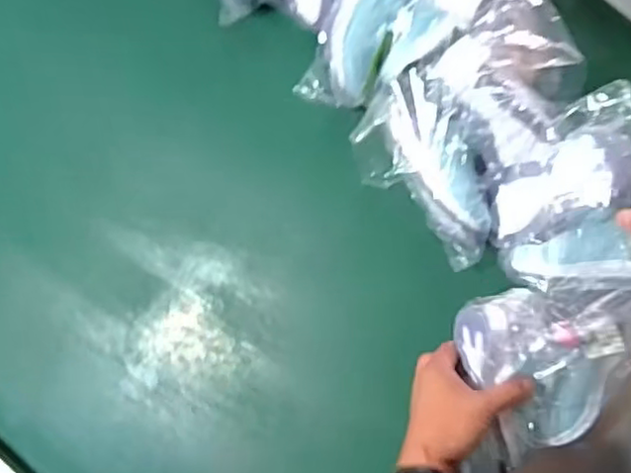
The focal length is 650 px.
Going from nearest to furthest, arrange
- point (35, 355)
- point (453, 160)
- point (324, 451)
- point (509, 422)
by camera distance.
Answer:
point (509, 422), point (453, 160), point (324, 451), point (35, 355)

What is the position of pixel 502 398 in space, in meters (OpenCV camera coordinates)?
(0.159, 0.137, 0.523)

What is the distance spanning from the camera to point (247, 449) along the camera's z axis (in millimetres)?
735

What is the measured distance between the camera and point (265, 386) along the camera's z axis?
2.439 feet

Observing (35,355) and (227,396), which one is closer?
(227,396)

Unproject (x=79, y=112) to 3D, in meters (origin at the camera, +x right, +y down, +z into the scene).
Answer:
(-0.285, -0.145, 0.914)

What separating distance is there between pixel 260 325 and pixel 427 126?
0.29 m

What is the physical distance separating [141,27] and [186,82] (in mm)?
87

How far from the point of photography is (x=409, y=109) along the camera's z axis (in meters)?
0.63

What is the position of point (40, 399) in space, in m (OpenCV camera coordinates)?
(-0.325, 0.200, 0.820)

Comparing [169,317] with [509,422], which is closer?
[509,422]

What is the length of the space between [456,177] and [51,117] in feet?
1.84

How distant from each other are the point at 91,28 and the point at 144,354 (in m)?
0.41

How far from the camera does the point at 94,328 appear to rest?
0.80 meters

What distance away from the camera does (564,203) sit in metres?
0.57

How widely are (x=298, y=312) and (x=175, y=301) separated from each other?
137 millimetres

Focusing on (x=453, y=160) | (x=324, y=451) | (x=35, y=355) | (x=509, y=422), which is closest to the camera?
(x=509, y=422)

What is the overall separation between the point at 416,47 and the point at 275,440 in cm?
44.4

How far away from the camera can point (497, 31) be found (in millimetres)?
606

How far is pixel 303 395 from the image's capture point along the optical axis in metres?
0.75

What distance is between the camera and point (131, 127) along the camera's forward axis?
87.2 centimetres

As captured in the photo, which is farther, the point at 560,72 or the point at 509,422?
the point at 560,72

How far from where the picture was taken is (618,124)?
1.820 feet
